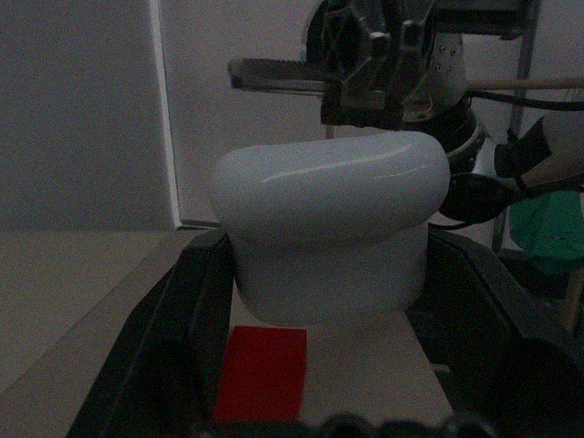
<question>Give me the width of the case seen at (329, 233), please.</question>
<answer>About 4.7 cm.</answer>
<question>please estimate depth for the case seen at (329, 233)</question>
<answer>It's 7.8 cm away.</answer>
